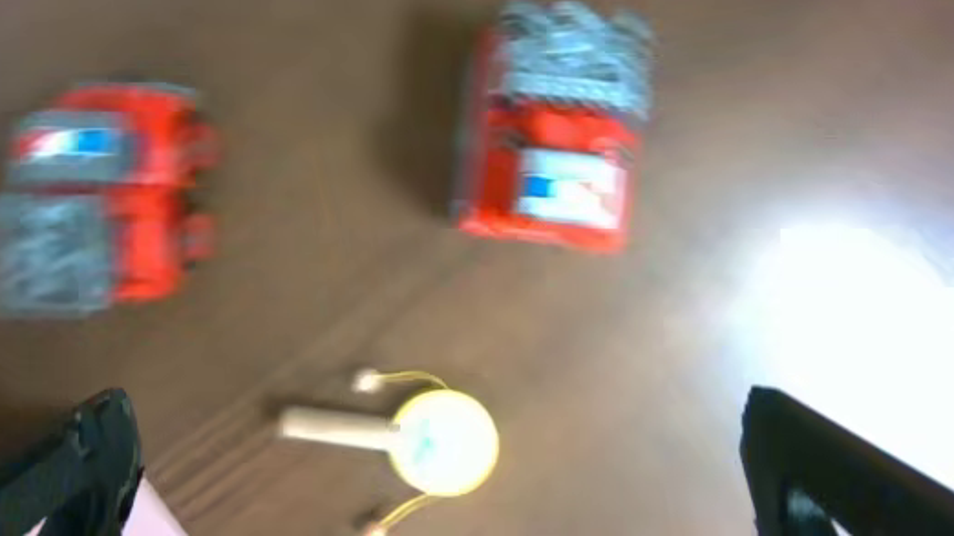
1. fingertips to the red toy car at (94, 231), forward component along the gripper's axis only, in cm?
12.9
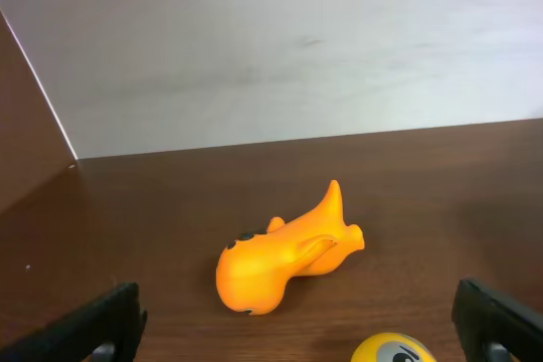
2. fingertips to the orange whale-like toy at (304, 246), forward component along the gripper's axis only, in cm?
15.8
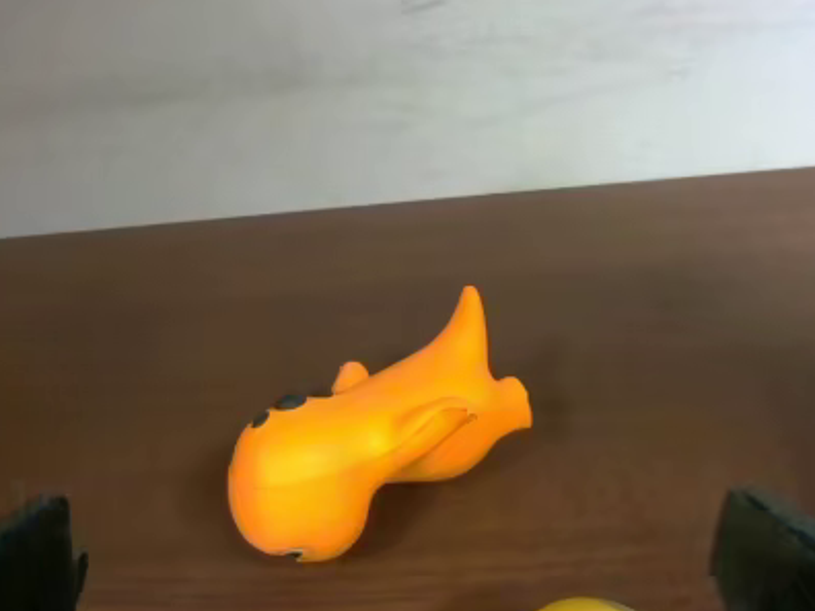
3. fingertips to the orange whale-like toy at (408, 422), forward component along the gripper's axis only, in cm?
15.8
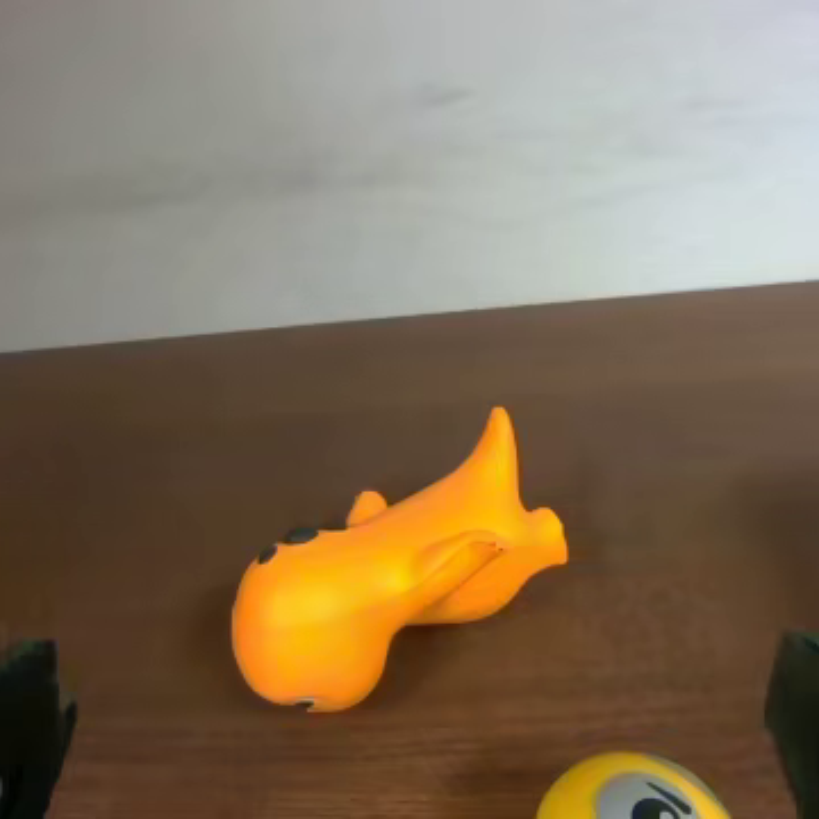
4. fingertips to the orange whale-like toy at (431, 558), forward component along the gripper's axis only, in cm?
15.8
